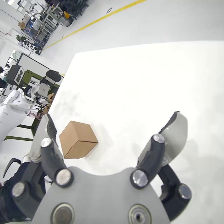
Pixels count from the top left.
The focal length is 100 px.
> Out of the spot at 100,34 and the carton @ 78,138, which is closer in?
the carton @ 78,138
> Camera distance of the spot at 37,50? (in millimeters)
4293 mm
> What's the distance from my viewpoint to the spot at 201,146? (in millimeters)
182 mm
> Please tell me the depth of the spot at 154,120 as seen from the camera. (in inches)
9.6 in
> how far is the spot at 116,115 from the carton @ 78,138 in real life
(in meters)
0.131 m
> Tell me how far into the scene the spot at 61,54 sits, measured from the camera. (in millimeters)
2759 mm
